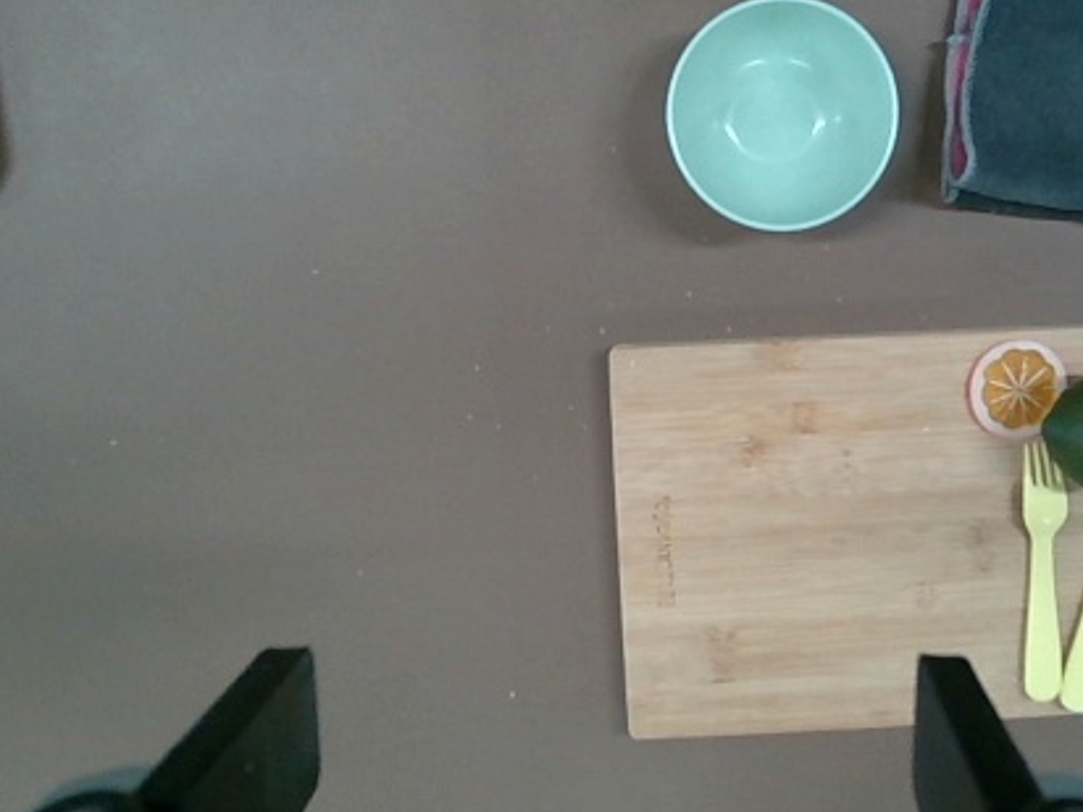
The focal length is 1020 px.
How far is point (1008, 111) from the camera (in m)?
0.559
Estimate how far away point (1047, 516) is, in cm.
59.1
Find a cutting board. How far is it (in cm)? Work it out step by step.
Location: (895, 529)
Edges: (892, 337), (908, 723)
Size in pixels = sqrt((908 - 892)**2 + (723 - 337)**2) = 386 px
Real size ~ 23.7 cm
Depth = focal length * real size / size in pixels = 1020 * 23.7 / 386 = 62.6 cm
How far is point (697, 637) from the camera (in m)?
0.603
